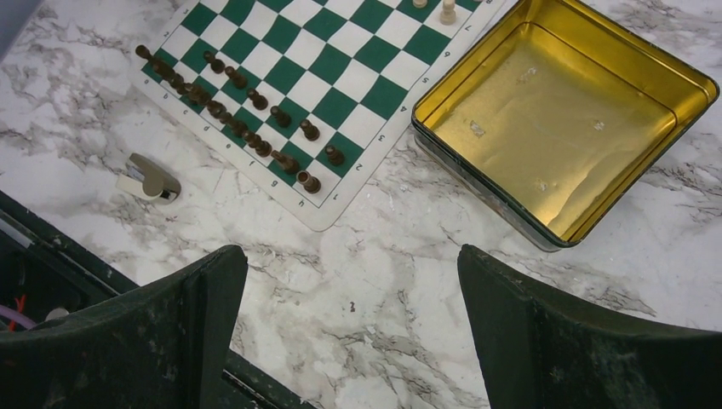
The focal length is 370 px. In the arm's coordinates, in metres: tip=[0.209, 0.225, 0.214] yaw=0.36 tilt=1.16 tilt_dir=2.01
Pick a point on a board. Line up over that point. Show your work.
Board: pixel (341, 60)
Spot straight below the gripper: (398, 286)
Offset right in the picture ≈ -0.053 m
Offset up in the picture ≈ 0.238 m
Picture right, in the arm's axes = (cos(yaw), sin(yaw)) = (cos(0.36), sin(0.36)) = (0.936, 0.352)
Picture up, in the arm's axes = (-sin(yaw), cos(yaw)) = (-0.352, 0.936)
Move = offset right * picture right + offset up * picture up = -0.053 * (0.936, 0.352) + 0.238 * (-0.352, 0.936) = (-0.133, 0.204) m
New position = tip + move = (0.209, 0.225) + (-0.133, 0.204) = (0.076, 0.429) m
Distance to move = sqrt((-0.133)^2 + 0.204^2) = 0.244 m
Lined up before the move (within 0.02 m)? 0.244 >= 0.02, so no
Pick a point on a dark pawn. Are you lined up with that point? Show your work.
Dark pawn: pixel (309, 128)
Spot straight below the gripper: (398, 286)
Offset right in the picture ≈ -0.083 m
Offset up in the picture ≈ 0.155 m
Picture right, in the arm's axes = (cos(yaw), sin(yaw)) = (cos(0.36), sin(0.36)) = (0.936, 0.352)
Picture up, in the arm's axes = (-sin(yaw), cos(yaw)) = (-0.352, 0.936)
Move = offset right * picture right + offset up * picture up = -0.083 * (0.936, 0.352) + 0.155 * (-0.352, 0.936) = (-0.132, 0.116) m
New position = tip + move = (0.209, 0.225) + (-0.132, 0.116) = (0.077, 0.341) m
Distance to move = sqrt((-0.132)^2 + 0.116^2) = 0.176 m
Lined up (within 0.02 m)? 0.176 >= 0.02, so no
